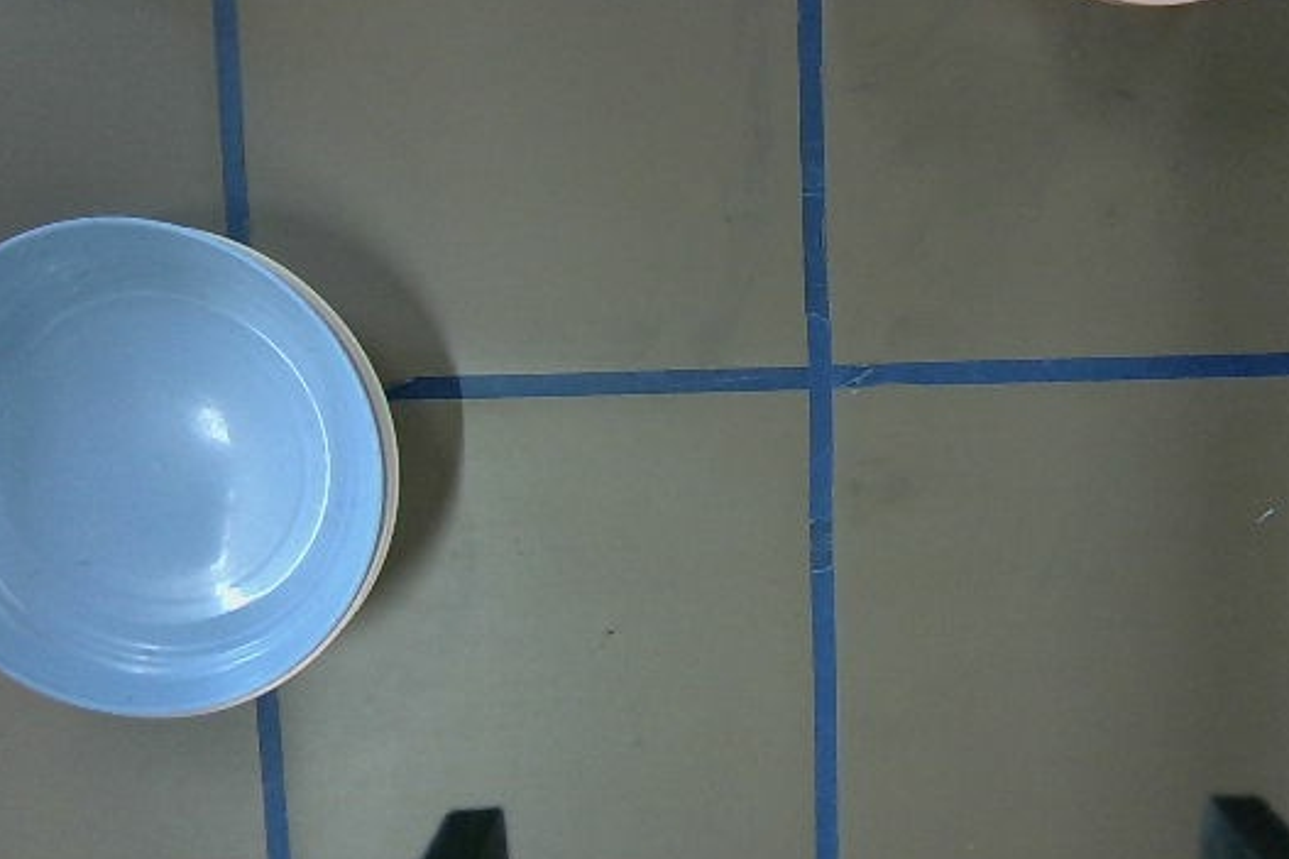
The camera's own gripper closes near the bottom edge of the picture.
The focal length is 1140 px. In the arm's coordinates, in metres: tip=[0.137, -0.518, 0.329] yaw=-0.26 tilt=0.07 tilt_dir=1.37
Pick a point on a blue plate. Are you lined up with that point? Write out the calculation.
Blue plate: pixel (157, 461)
Going straight down, the gripper lands at: (797, 520)
Error right in the image: about -0.275 m
Error up in the image: about 0.031 m
Image right, in the arm's axes = (cos(yaw), sin(yaw)) = (cos(-0.26), sin(-0.26)) = (0.966, -0.257)
Image up, in the arm's axes = (-sin(yaw), cos(yaw)) = (0.257, 0.966)
Move = error right * image right + error up * image up = -0.275 * (0.966, -0.257) + 0.031 * (0.257, 0.966) = (-0.258, 0.101) m
Target = tip + move = (0.137, -0.518) + (-0.258, 0.101) = (-0.121, -0.417) m
Length of the move = sqrt((-0.258)^2 + 0.101^2) = 0.277 m
Lined up (within 0.02 m)? 0.277 >= 0.02, so no
